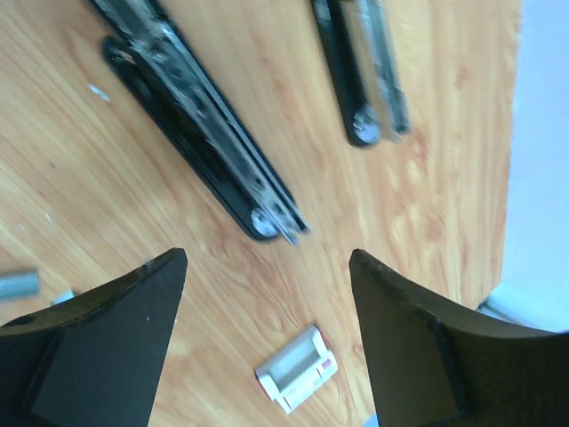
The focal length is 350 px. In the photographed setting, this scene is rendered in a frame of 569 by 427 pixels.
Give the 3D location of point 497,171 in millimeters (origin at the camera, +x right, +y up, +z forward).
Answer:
(258, 48, 411)

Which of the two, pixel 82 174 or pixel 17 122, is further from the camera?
pixel 82 174

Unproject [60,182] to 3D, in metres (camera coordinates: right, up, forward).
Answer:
(-0.108, 0.014, 0.167)

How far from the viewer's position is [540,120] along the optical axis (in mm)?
362

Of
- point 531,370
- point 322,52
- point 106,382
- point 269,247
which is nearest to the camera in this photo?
point 531,370

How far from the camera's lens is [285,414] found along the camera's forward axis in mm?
363

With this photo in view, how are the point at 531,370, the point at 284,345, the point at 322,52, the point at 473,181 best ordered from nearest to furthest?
the point at 531,370 < the point at 322,52 < the point at 284,345 < the point at 473,181

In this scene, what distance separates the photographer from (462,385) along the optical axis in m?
0.060

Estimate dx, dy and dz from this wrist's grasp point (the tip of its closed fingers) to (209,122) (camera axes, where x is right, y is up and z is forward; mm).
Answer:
(-31, 65, 30)

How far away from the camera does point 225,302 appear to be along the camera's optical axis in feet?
0.841

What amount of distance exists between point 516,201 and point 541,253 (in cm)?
8.6

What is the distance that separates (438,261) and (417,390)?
37.9cm

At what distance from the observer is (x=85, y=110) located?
0.161 meters

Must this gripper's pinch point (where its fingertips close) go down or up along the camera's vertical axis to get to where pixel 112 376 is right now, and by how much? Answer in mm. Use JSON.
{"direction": "down", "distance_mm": 22}

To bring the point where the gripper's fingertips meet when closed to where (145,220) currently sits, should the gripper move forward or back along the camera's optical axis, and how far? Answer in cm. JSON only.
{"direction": "forward", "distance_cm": 4.9}

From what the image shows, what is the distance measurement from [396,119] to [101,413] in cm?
21.8

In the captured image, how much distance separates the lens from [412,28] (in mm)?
251

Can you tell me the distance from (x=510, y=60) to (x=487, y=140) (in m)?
0.080

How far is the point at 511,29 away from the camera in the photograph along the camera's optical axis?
1.045 feet

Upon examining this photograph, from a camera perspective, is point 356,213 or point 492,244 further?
point 492,244

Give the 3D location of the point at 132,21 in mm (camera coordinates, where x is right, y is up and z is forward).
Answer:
(-65, 83, 150)

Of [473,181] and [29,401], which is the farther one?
[473,181]

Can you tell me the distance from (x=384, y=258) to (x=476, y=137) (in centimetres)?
15.8

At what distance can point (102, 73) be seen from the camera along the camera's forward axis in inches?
6.27

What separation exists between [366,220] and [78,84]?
23.7 centimetres

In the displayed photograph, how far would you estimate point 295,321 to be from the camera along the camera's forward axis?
311 millimetres

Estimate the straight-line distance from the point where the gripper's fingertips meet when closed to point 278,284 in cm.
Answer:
13.6
